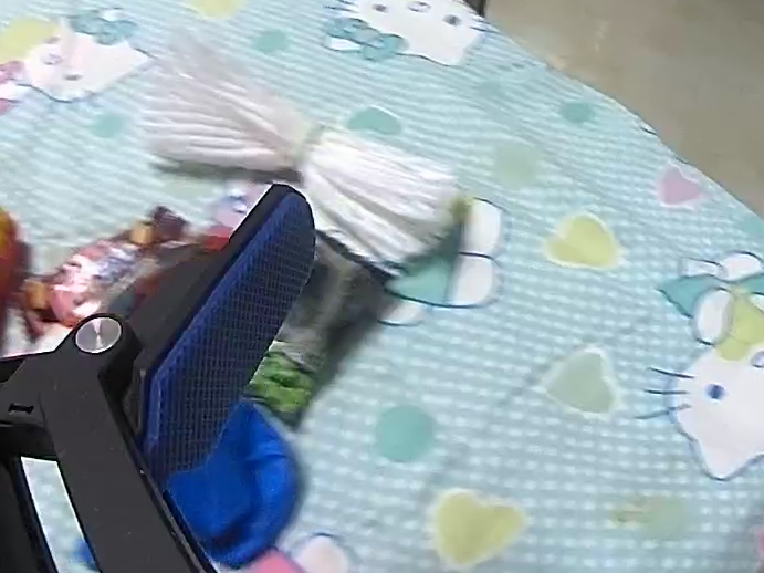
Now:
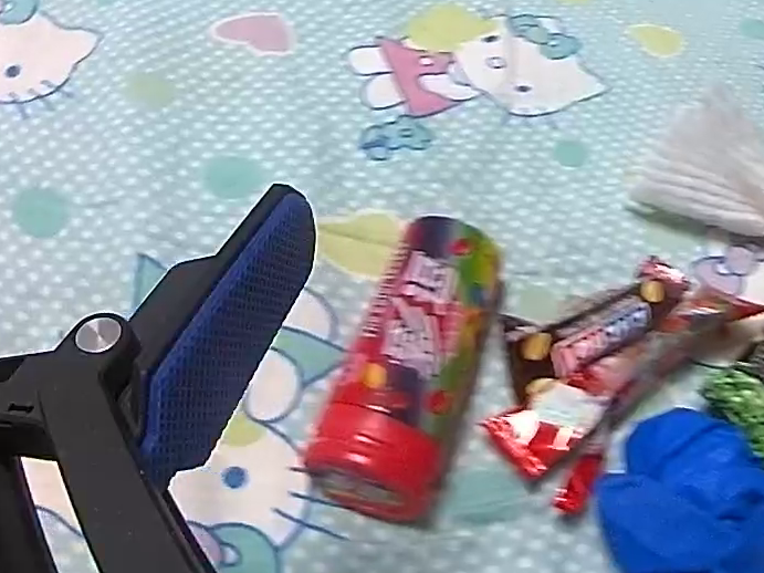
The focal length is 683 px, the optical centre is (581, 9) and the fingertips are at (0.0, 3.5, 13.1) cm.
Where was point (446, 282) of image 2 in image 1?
out of view
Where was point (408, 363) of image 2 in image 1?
out of view
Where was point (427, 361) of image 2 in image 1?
out of view
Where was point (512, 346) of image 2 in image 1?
[27, 298]
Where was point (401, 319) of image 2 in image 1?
out of view
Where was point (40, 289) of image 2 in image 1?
out of view
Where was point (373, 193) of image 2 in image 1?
out of view
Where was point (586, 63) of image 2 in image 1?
[137, 42]
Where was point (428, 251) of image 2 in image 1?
out of view
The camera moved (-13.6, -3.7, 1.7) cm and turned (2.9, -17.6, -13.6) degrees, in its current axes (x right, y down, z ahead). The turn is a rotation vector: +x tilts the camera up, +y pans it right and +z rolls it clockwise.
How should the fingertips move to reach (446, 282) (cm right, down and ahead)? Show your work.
Match in image 1: out of view, so can't triangulate
Estimated depth ≈ 18.9 cm
Right of the camera ≈ -4.0 cm
Down from the camera ≈ 8.1 cm
Offset = (right, down, depth) - fingertips = (-4.0, 8.1, 18.9) - (0.0, 3.5, 13.1) = (-4.0, 4.6, 5.8) cm
Between the fingers? no
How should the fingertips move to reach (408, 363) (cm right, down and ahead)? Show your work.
Match in image 1: out of view, so can't triangulate
Estimated depth ≈ 16.2 cm
Right of the camera ≈ -4.7 cm
Down from the camera ≈ 9.5 cm
Offset = (right, down, depth) - fingertips = (-4.7, 9.5, 16.2) - (0.0, 3.5, 13.1) = (-4.7, 6.0, 3.1) cm
Between the fingers? no
